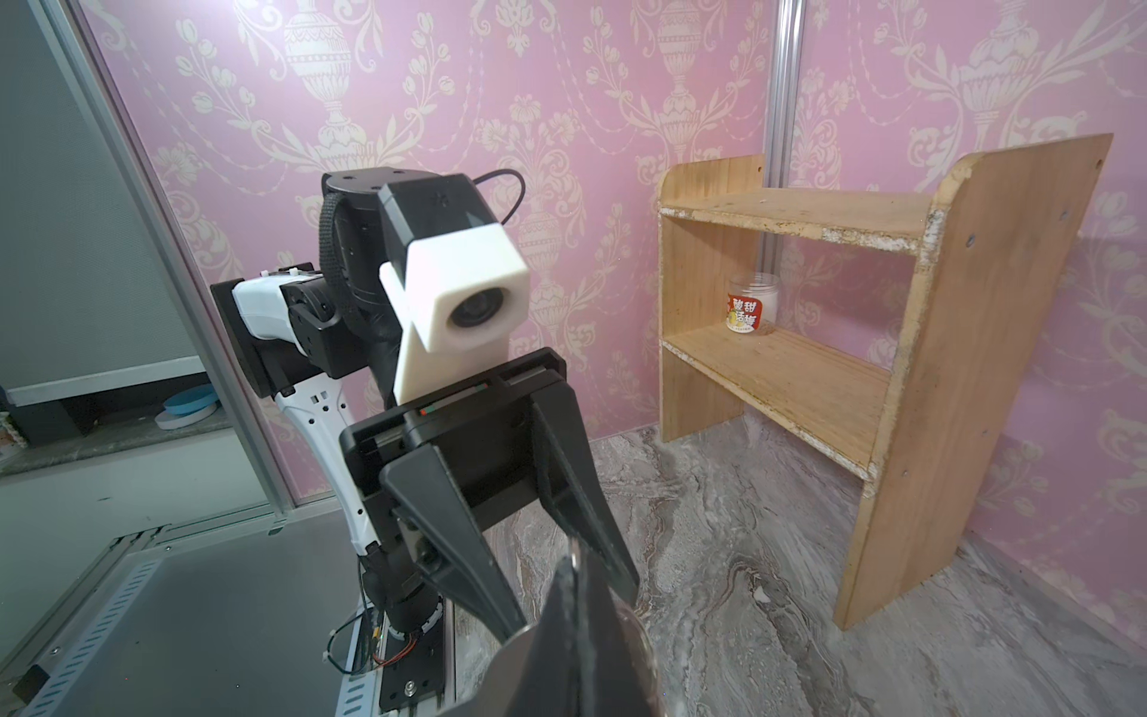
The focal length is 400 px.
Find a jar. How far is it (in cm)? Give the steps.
Location: (750, 309)
Edge pixels: (751, 332), (754, 272)
Size in the image = sqrt((754 - 751)**2 + (332 - 272)**2) = 60 px
True size ~ 10.2 cm
Depth = focal length * true size / size in the image = 400 * 10.2 / 60 = 68.0 cm
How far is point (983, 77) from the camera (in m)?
0.491
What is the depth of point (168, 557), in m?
0.674
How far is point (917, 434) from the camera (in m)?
0.384
